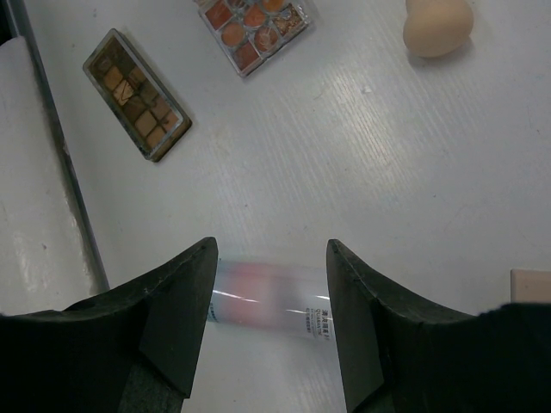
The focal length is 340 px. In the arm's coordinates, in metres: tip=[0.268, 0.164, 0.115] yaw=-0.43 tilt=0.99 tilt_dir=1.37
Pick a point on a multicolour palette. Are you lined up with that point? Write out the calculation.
Multicolour palette: at (140, 102)
Going straight down, the gripper lands at: (320, 241)
Error right in the image ≈ -0.164 m
Error up in the image ≈ 0.122 m
Image right, in the arm's axes = (cos(yaw), sin(yaw)) = (cos(-0.43), sin(-0.43)) = (0.909, -0.417)
Image up, in the arm's axes = (-sin(yaw), cos(yaw)) = (0.417, 0.909)
Move = error right × image right + error up × image up = -0.164 × (0.909, -0.417) + 0.122 × (0.417, 0.909) = (-0.098, 0.179) m
New position = tip + move = (0.268, 0.164) + (-0.098, 0.179) = (0.170, 0.343) m
Length of the move = √((-0.098)² + 0.179²) = 0.204 m
Lined up (within 0.02 m)? 0.204 ≥ 0.02, so no
